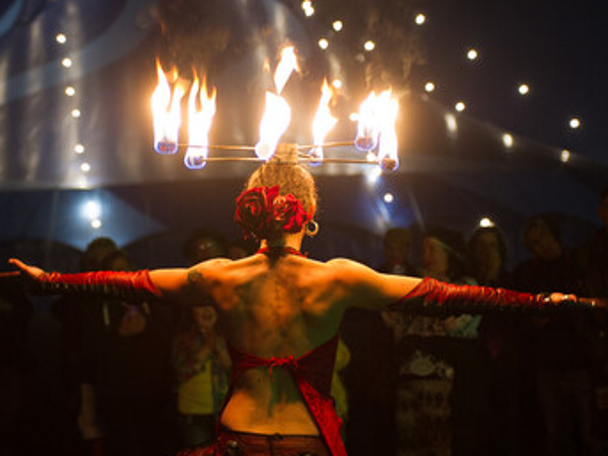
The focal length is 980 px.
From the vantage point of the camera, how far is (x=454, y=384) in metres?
4.60

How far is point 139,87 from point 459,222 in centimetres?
474

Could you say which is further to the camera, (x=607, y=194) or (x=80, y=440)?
(x=80, y=440)

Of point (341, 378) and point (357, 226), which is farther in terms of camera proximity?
point (357, 226)

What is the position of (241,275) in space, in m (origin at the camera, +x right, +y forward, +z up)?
(-0.17, 2.65, -0.13)

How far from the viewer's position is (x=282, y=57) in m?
3.09

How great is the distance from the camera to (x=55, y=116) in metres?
13.0

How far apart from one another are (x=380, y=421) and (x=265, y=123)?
491cm

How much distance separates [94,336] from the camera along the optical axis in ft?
16.4

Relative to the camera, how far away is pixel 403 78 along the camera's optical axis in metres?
11.6

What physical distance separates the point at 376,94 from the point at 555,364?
6.93ft

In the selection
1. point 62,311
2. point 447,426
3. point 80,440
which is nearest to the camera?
point 447,426

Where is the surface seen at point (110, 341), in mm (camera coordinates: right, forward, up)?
(-965, 4902, -567)

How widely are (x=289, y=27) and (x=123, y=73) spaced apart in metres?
2.55

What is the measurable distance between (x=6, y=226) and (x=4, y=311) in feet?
23.3

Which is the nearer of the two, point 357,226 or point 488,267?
point 488,267

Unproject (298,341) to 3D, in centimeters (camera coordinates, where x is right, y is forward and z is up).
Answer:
(-1, 261, -30)

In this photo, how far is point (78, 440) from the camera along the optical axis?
6.92 m

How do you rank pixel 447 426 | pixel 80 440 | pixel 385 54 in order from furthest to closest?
pixel 385 54, pixel 80 440, pixel 447 426

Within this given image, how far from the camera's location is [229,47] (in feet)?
45.4

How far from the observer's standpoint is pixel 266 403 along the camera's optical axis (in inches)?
102

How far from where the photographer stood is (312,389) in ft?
8.52

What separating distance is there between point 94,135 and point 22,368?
7202mm
